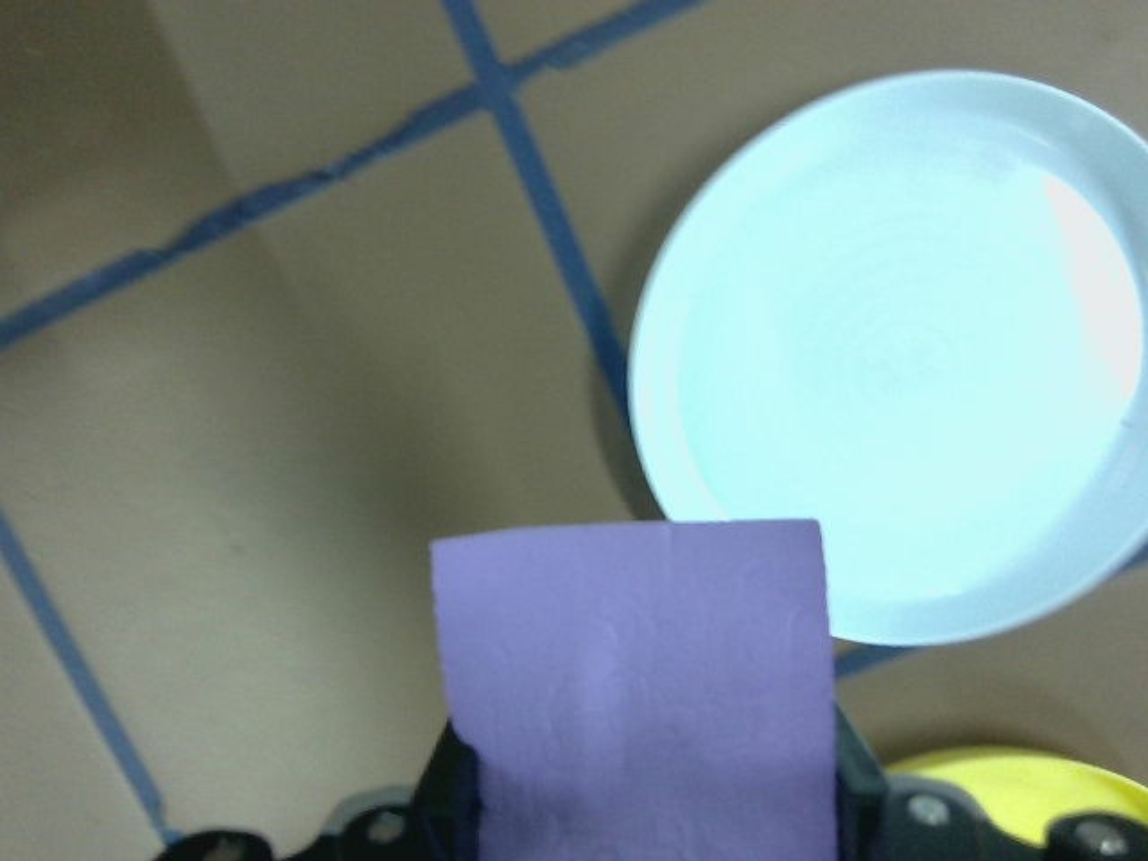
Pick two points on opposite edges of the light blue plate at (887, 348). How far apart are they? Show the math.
Actual size: about 18.8 cm
Edge pixels: (888, 79), (888, 643)
Size in the image = 643 - 79 = 564 px
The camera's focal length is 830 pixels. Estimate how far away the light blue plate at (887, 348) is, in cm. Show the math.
Distance = focal length * actual size / size in the image = 830 * 18.8 / 564 = 27.7 cm
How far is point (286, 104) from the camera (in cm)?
27.9
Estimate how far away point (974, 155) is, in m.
0.267
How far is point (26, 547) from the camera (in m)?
0.317
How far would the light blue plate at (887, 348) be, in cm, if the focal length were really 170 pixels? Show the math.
Distance = focal length * actual size / size in the image = 170 * 18.8 / 564 = 5.7 cm
